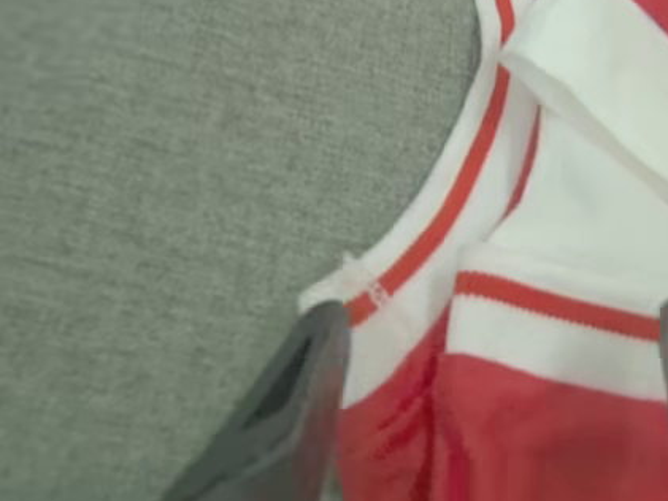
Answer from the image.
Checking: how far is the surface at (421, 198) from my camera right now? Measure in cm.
14.5 centimeters.
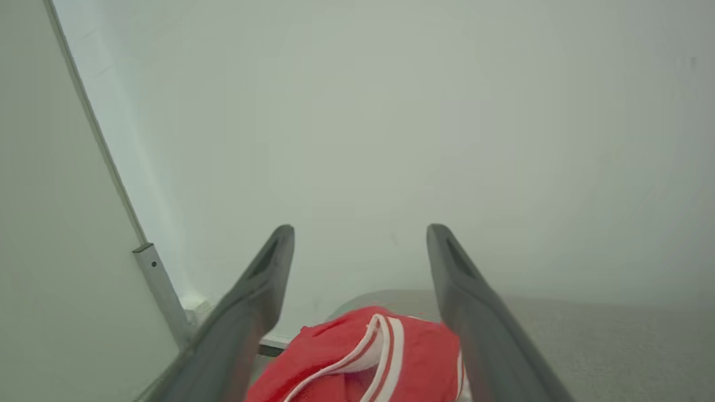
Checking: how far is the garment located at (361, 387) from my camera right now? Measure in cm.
21.3 centimeters.
